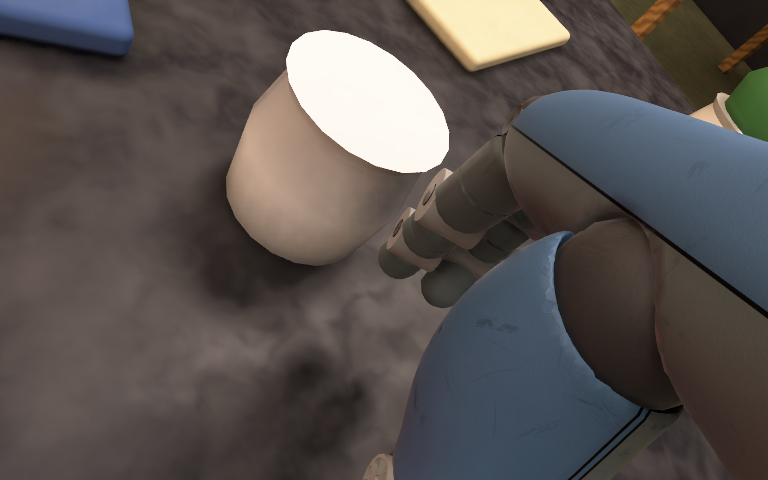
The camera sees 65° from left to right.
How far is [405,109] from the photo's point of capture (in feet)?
1.137

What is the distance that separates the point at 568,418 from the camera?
0.370 ft

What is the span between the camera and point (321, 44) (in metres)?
0.338

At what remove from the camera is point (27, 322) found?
0.272 meters

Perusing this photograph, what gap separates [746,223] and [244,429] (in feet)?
0.853

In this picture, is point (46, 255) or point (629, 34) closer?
point (46, 255)

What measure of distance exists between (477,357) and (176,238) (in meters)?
0.256

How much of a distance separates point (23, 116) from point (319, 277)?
0.188 m

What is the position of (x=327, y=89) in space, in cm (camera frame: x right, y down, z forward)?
(-3.0, -8.0, 31.8)

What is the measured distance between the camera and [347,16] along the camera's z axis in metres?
0.569

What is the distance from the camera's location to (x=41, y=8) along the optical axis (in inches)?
13.57

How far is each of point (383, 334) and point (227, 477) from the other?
13.2 cm

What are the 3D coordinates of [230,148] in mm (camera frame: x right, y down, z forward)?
(-101, -60, 397)

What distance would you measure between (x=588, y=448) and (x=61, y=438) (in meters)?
0.229

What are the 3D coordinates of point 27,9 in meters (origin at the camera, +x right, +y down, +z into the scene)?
(-0.202, -0.131, 0.340)

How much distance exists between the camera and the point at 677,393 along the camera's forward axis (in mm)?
100

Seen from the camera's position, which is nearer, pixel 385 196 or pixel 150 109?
pixel 385 196

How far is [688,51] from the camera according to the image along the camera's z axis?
313.8 centimetres

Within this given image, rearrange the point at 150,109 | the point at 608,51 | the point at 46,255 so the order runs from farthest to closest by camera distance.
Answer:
the point at 608,51
the point at 150,109
the point at 46,255

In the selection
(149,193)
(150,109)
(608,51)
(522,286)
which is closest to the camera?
(522,286)

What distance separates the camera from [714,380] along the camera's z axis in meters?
0.087

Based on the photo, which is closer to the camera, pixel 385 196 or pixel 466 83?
pixel 385 196
